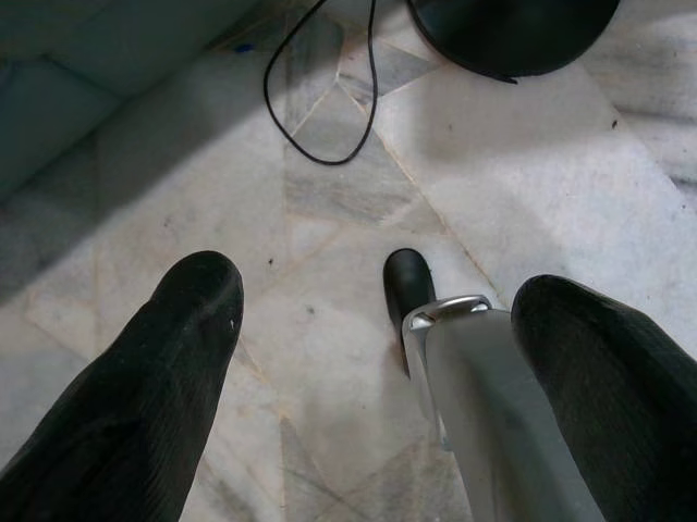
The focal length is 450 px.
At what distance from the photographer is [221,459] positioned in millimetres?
640

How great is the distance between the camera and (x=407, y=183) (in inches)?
24.65

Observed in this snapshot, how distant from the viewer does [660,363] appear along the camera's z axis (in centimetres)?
6.4

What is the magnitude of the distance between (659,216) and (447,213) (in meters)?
0.298

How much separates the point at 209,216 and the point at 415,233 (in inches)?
11.72

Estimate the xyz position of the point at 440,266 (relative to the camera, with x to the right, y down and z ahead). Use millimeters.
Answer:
(123, 8, 625)

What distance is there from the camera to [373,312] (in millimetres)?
629

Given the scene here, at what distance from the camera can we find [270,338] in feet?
2.085

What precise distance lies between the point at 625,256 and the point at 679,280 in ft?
0.266

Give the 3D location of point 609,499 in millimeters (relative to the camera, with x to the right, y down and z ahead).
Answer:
(41, 38, 70)

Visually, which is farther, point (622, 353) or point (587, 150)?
point (587, 150)

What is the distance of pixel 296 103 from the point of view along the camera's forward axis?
63.2 centimetres

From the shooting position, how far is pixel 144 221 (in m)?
0.646

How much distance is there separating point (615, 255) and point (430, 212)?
26.7 centimetres

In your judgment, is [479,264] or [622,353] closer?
[622,353]

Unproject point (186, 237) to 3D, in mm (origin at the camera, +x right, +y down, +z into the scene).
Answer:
(-243, -35, 643)

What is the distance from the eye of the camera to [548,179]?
2.037ft

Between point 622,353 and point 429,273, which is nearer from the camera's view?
point 622,353

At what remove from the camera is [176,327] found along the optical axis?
70mm

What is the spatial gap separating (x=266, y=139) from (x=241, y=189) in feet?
0.264

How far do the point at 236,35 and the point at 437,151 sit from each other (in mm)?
334
